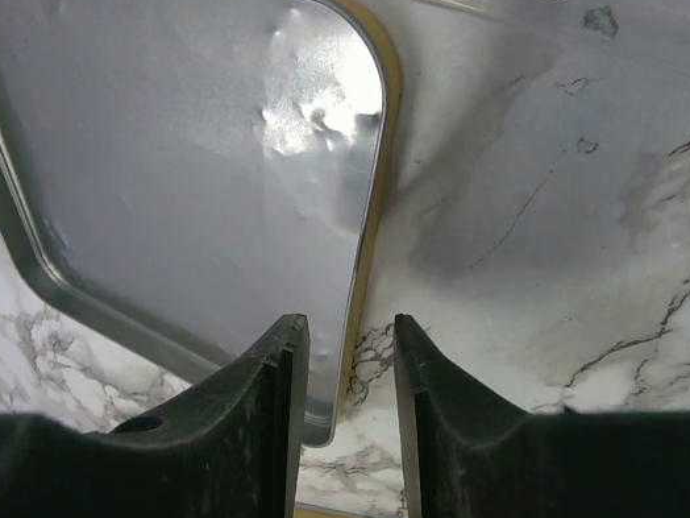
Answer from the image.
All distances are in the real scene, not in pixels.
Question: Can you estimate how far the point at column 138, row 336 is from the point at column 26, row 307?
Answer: 11.2 centimetres

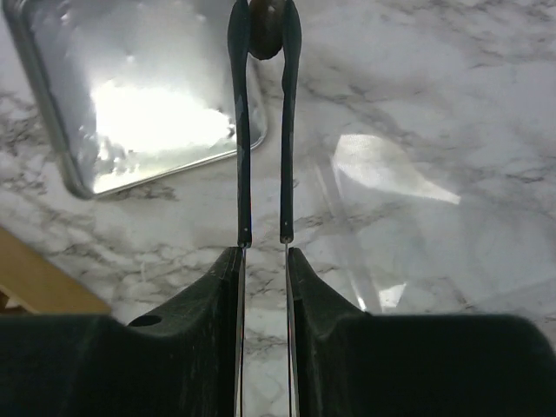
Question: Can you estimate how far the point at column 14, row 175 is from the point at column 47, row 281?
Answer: 10.3 centimetres

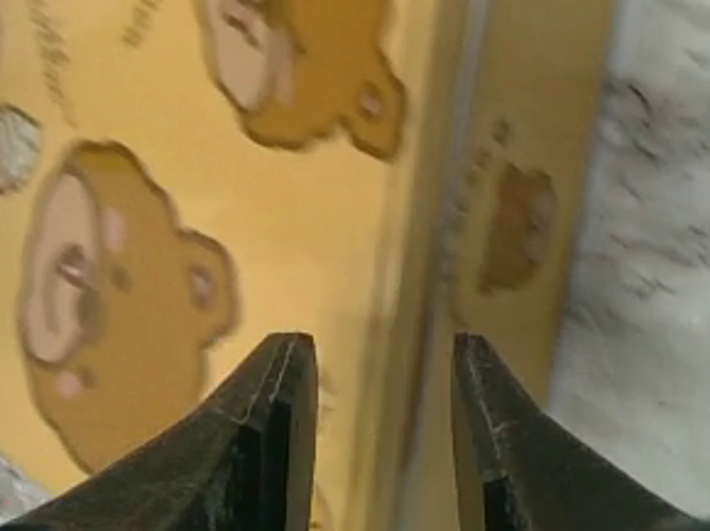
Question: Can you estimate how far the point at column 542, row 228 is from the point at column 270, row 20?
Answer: 6.5 centimetres

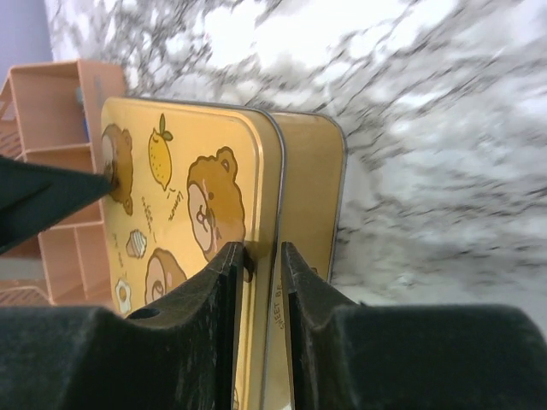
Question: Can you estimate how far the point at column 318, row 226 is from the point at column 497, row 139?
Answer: 8.5 centimetres

